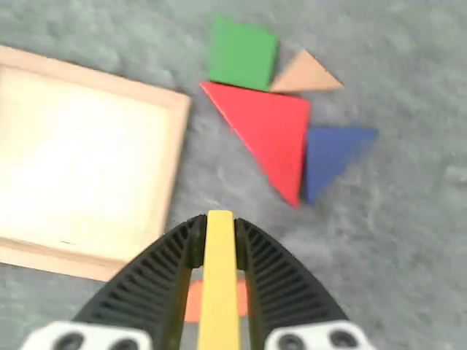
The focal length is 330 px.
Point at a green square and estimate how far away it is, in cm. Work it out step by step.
Position in the image: (243, 54)
Opposite edges: (210, 47), (275, 59)
Span in pixels = sqrt((275 - 210)^2 + (59 - 47)^2) = 66 px
True span: about 4.0 cm
Distance = focal length * true span / span in pixels = 330 * 4.0 / 66 = 20.0 cm
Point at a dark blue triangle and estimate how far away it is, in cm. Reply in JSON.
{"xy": [333, 149], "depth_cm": 21.1}
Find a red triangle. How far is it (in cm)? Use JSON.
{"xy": [271, 131], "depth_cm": 20.6}
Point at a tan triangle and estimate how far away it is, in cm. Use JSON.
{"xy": [303, 74], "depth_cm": 20.7}
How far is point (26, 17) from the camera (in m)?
0.19
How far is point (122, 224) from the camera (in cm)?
20.8
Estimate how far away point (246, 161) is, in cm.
21.4
